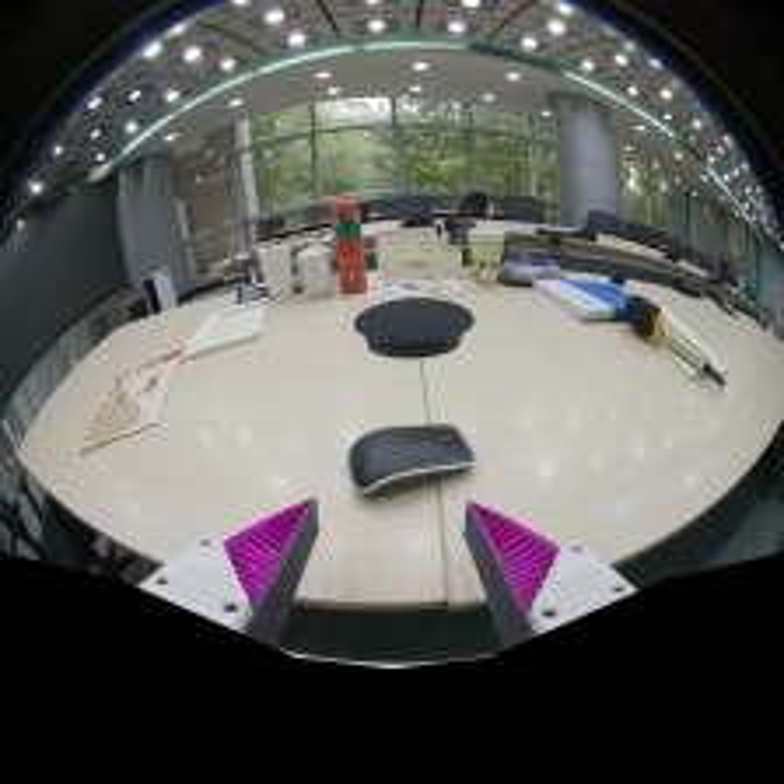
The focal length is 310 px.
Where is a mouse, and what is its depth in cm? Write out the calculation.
Position in the image: (386, 460)
Endpoints: (350, 470), (462, 440)
Size in the image = sqrt((462 - 350)**2 + (470 - 440)**2) = 116 px
Actual size ~ 10.2 cm
Distance = focal length * actual size / size in the image = 310 * 10.2 / 116 = 27.3 cm
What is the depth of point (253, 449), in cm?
30.0
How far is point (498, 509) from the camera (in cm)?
22.6
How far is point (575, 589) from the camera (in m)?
0.068
